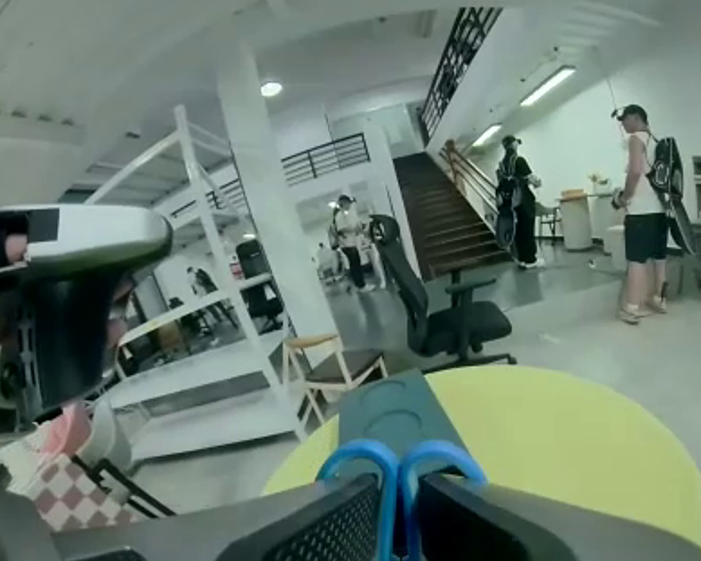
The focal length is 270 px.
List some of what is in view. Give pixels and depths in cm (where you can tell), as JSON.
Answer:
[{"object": "scissors", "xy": [388, 500]}, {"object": "teal sleeve", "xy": [390, 406], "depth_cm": 35.2}]

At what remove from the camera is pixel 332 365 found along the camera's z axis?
4.891 ft

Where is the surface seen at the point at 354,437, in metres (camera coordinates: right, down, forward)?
(-0.001, 0.198, 0.310)

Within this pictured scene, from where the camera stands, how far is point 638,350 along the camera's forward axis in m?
1.09

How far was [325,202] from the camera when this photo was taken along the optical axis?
675.6cm

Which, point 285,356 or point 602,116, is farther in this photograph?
point 602,116

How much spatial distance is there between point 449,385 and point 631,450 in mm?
321

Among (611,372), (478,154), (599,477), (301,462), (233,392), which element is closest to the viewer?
(599,477)

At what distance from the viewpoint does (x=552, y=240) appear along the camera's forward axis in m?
3.66

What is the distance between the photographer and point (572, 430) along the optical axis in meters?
0.25

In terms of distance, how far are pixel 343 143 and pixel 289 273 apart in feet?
19.86

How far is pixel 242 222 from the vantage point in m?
1.78

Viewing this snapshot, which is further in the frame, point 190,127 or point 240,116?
point 240,116

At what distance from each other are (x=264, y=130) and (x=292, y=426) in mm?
1788

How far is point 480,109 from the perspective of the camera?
3760 mm

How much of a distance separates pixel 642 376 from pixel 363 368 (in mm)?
1594

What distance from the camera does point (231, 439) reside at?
1465 millimetres

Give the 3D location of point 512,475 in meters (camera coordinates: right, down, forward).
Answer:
(0.188, 0.228, 0.230)
